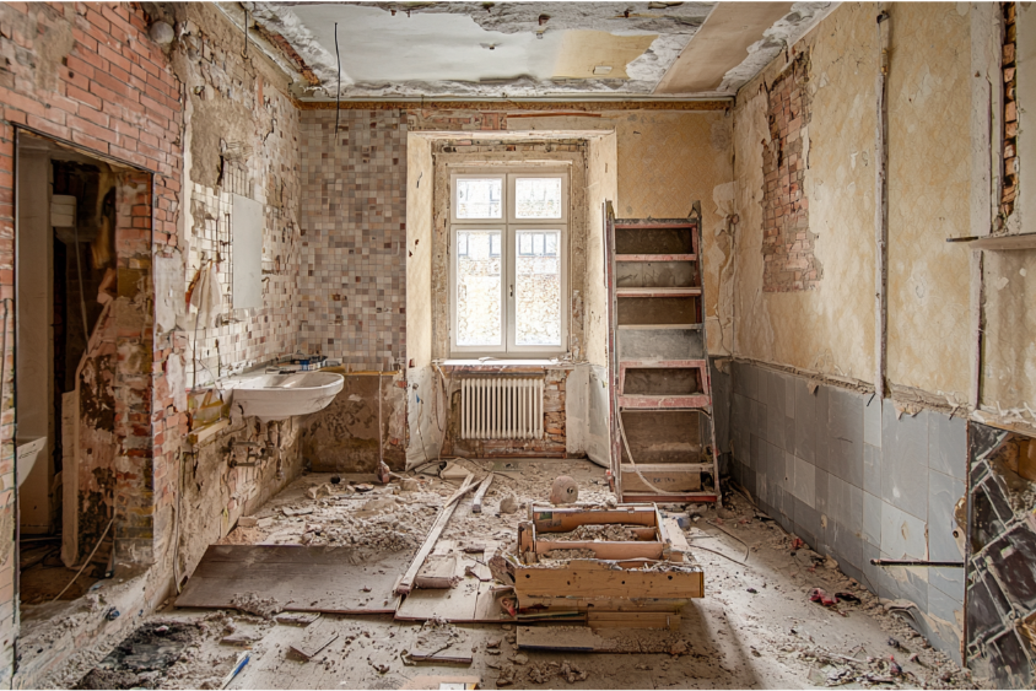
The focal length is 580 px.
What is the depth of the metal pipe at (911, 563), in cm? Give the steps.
Opposite edges: (870, 562), (964, 565)
Physical span ≈ 36.3 cm
Span in the image = √((964 − 870)² + (565 − 562)²) = 94 px
Depth = focal length × physical span / span in the image = 580 × 36.3 / 94 = 224.0 cm
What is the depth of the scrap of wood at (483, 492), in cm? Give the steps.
Opposite edges: (490, 473), (476, 513)
Physical span ≈ 30.3 cm
Span in the image = √((490 − 476)² + (513 − 473)²) = 42 px
Depth = focal length × physical span / span in the image = 580 × 30.3 / 42 = 418.4 cm
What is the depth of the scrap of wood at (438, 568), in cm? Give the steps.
Opposite edges: (414, 577), (455, 577)
Physical span ≈ 21.2 cm
Span in the image = 455 − 414 = 41 px
Depth = focal length × physical span / span in the image = 580 × 21.2 / 41 = 299.9 cm
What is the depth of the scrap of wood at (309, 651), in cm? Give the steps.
Opposite edges: (288, 650), (337, 638)
Physical span ≈ 20.9 cm
Span in the image = √((337 − 288)² + (650 − 638)²) = 50 px
Depth = focal length × physical span / span in the image = 580 × 20.9 / 50 = 242.4 cm
